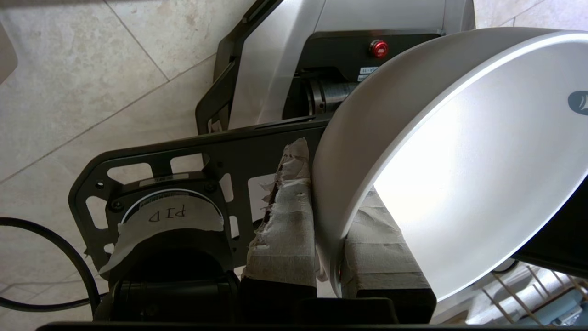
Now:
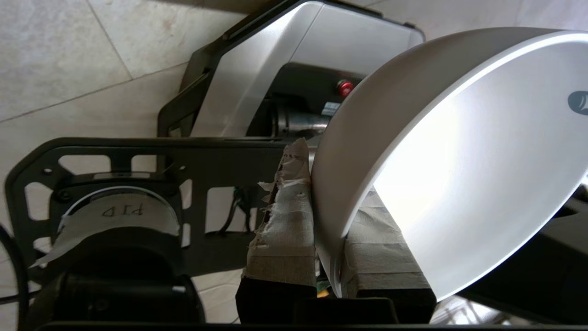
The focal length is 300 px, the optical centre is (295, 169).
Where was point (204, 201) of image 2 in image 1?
[246, 191]
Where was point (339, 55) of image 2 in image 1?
[367, 13]
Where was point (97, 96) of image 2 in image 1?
[141, 103]
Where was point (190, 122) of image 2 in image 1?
[226, 113]
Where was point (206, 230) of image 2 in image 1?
[253, 219]
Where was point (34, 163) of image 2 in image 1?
[88, 179]
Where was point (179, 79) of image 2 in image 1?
[212, 72]
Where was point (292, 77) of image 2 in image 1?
[320, 48]
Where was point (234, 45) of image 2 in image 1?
[255, 26]
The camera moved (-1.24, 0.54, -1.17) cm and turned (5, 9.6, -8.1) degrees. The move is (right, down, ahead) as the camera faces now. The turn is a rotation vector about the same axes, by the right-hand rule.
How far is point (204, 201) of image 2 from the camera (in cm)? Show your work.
Same point in image 1: (246, 191)
Lens distortion: small
Without the rotation = (246, 191) rotated by (-5, -9.6, 8.1) degrees = (187, 208)
Parallax in x = 187 − 204 = -17 px
Pixels from centre = 187 − 295 = -108 px
Depth = (focal length × move right − pixels from centre × move ahead) ÷ parallax = (300 × (-1.24) − (-108) × (-1.17)) ÷ (-17) = (-372 − 126.36) ÷ (-17) = -498.36 ÷ (-17) = 29.3 cm
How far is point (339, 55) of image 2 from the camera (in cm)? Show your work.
Same point in image 1: (367, 13)
Lens distortion: small
Without the rotation = (367, 13) rotated by (-5, -9.6, 8.1) degrees = (332, 56)
Parallax in x = 332 − 339 = -7 px, too small to triangulate
Estimated depth ≈ 48.4 cm
